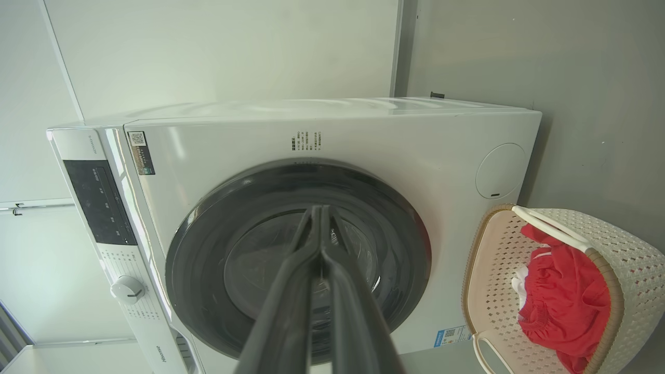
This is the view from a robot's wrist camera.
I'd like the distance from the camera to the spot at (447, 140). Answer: 0.436m
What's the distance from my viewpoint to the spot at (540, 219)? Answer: 0.332m
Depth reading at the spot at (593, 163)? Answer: 0.394m
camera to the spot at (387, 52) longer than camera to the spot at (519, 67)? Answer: yes
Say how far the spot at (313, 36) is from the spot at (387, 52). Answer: 0.276m
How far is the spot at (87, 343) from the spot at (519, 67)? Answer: 1.957m
